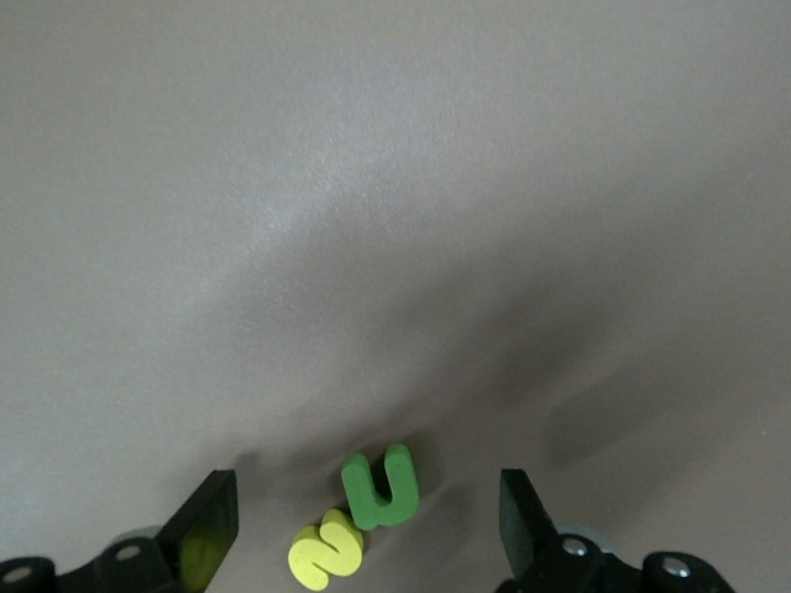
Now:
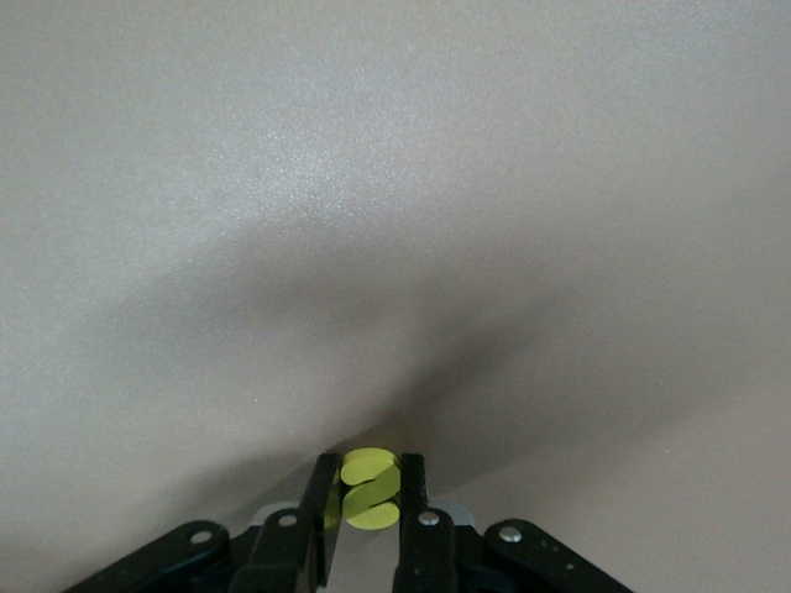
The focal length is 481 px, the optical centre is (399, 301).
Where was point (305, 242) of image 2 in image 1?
[212, 360]
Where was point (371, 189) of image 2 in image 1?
[262, 302]
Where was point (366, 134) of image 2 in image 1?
[248, 252]
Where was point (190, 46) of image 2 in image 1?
[81, 204]
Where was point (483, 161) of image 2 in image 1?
[364, 257]
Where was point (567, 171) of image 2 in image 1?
[450, 251]
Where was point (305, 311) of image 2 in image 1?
[223, 422]
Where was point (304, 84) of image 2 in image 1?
[185, 219]
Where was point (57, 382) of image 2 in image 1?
[21, 512]
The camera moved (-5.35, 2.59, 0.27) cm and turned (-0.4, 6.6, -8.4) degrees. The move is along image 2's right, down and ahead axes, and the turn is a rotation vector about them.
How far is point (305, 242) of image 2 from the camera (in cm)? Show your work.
Match in image 1: (212, 360)
Lens distortion: small
Corrected for the turn = (212, 360) rotated by (0.4, -6.6, 8.4) degrees = (138, 326)
Disparity in x = 138 - 305 = -167 px
Pixels from centre = 138 - 399 = -261 px
Depth = (focal length * move right - pixels from centre * move ahead) / disparity = (481 * (-5.35) - (-261) * 0.27) / (-167) = (-2573.35 - (-70.47)) / (-167) = -2502.88 / (-167) = 15.0 cm
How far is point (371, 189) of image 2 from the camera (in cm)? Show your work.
Match in image 1: (262, 302)
Lens distortion: small
Corrected for the turn = (262, 302) rotated by (0.4, -6.6, 8.4) degrees = (202, 274)
Disparity in x = 202 - 371 = -169 px
Pixels from centre = 202 - 399 = -197 px
Depth = (focal length * move right - pixels from centre * move ahead) / disparity = (481 * (-5.35) - (-197) * 0.27) / (-169) = (-2573.35 - (-53.19)) / (-169) = -2520.16 / (-169) = 14.9 cm
